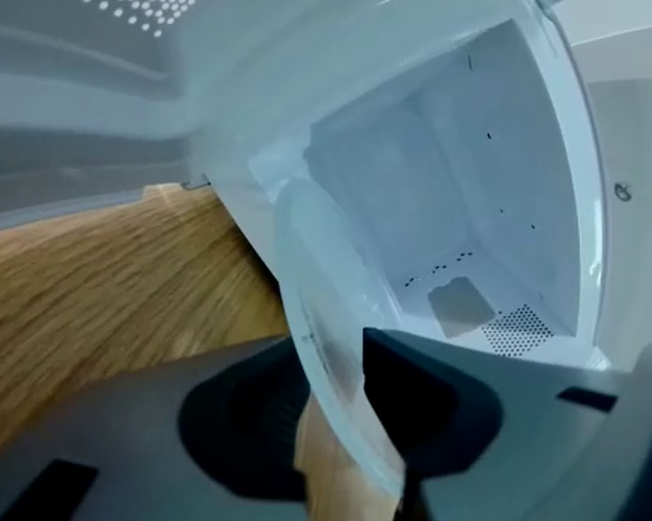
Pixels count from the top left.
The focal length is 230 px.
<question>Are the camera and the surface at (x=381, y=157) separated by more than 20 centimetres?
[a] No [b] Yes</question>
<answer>b</answer>
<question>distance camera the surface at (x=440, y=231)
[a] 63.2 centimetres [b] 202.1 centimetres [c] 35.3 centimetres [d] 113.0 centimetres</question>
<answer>c</answer>
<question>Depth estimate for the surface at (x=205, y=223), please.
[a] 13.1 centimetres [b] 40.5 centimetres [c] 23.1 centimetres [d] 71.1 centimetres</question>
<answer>a</answer>
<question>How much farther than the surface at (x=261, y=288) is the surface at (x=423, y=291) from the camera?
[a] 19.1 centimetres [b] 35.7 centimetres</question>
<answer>a</answer>
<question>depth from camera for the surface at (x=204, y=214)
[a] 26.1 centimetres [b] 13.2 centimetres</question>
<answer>b</answer>
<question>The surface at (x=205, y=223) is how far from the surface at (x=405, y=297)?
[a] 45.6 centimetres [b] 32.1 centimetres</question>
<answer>b</answer>
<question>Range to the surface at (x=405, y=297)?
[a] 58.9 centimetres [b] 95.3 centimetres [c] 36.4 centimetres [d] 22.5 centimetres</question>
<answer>c</answer>
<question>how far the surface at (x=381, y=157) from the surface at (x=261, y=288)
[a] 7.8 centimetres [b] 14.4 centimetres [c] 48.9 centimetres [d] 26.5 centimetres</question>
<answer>d</answer>
